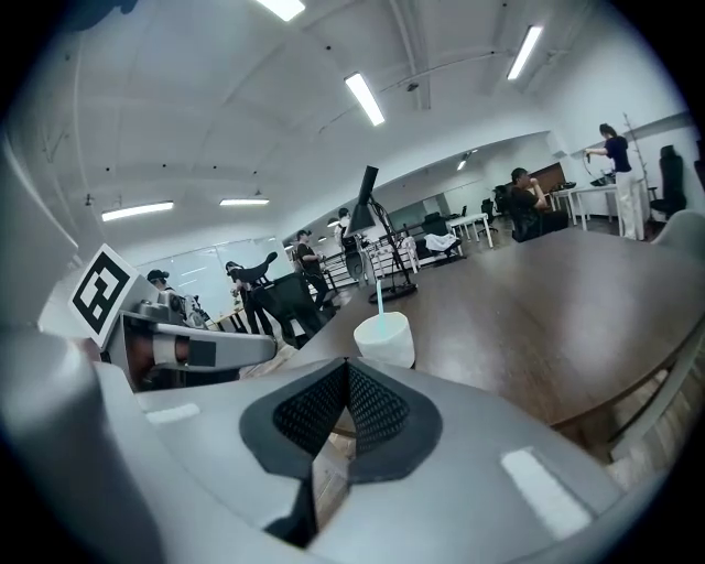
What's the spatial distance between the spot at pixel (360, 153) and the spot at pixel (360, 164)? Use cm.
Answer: From the spot at pixel (360, 153) to the spot at pixel (360, 164) it is 26.9cm.
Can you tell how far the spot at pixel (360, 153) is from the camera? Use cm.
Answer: In this image, the depth of the spot at pixel (360, 153) is roughly 338.6cm.
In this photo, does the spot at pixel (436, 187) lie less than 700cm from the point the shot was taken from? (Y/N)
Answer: Y
